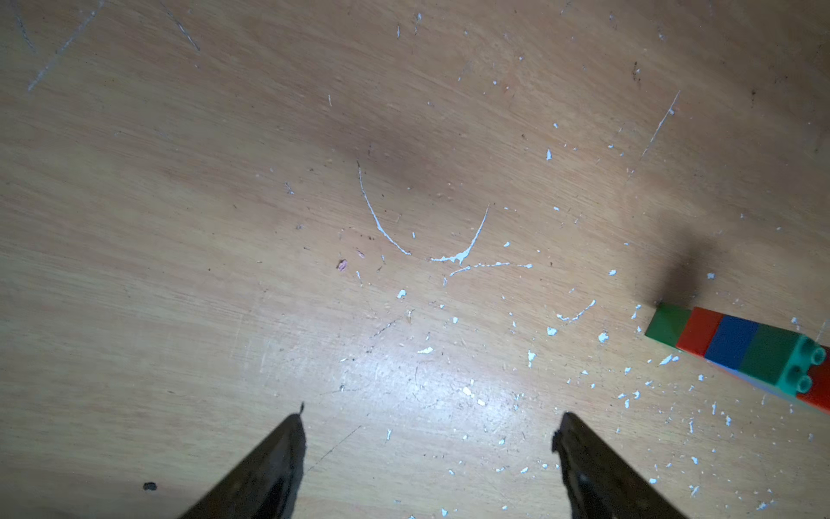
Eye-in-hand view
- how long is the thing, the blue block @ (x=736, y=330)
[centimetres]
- around 3.1 centimetres
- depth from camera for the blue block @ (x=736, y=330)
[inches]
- around 7.5 inches
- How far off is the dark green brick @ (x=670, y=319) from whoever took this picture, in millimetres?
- around 243 millimetres
